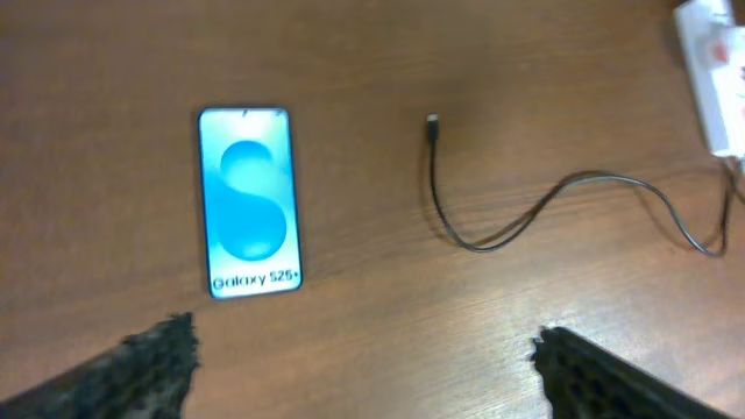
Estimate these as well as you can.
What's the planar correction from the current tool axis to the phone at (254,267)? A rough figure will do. It's 10 centimetres to the left and 11 centimetres down in the gripper's frame.
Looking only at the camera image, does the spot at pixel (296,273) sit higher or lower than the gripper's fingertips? In the camera image, the spot at pixel (296,273) appears higher than the gripper's fingertips.
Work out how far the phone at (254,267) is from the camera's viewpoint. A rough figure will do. Roughly 32 centimetres from the viewpoint.
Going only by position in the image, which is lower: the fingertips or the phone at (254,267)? In the image, the fingertips appear lower than the phone at (254,267).
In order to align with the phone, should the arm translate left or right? The phone? left.
